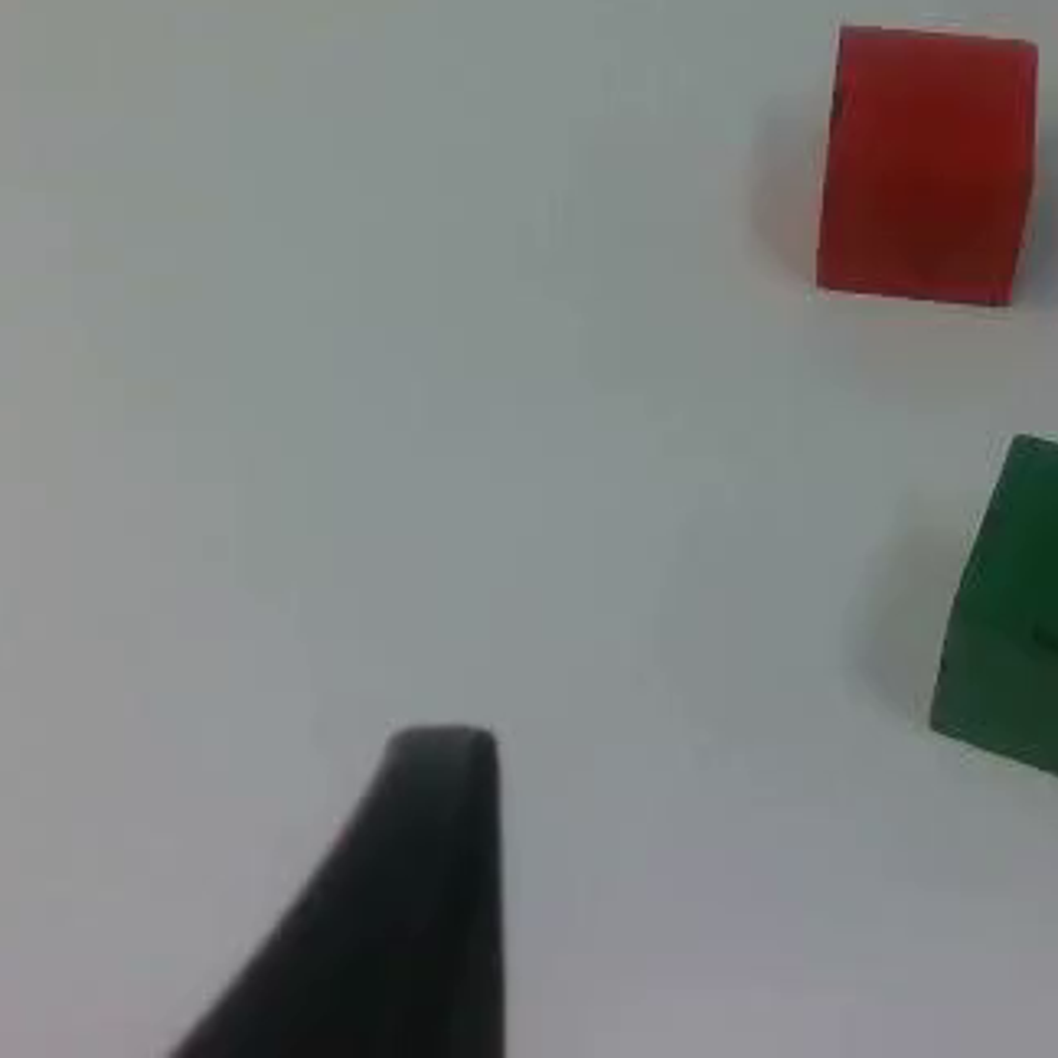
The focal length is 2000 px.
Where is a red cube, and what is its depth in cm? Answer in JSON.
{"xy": [929, 161], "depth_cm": 47.7}
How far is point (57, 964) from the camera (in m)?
0.41
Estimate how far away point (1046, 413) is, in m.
0.49
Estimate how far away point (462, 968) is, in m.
0.09
